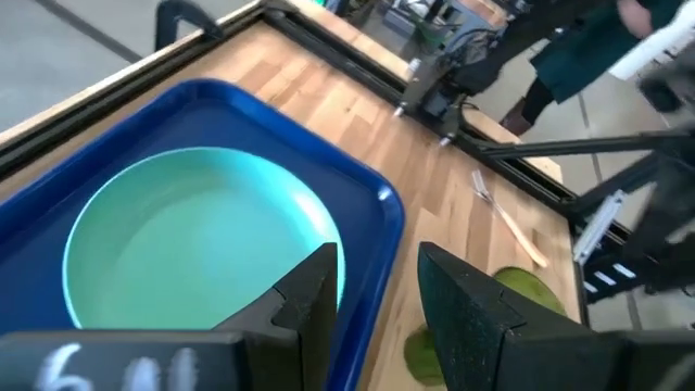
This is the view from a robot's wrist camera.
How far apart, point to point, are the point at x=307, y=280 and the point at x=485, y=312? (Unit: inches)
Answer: About 1.5 inches
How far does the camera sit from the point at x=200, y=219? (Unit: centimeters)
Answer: About 38.0 centimeters
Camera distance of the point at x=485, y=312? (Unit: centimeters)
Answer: About 6.5 centimeters
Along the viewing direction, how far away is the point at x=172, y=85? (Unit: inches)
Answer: About 18.8 inches
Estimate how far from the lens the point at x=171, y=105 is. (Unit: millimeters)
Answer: About 445 millimeters
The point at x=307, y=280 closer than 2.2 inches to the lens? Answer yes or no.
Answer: No
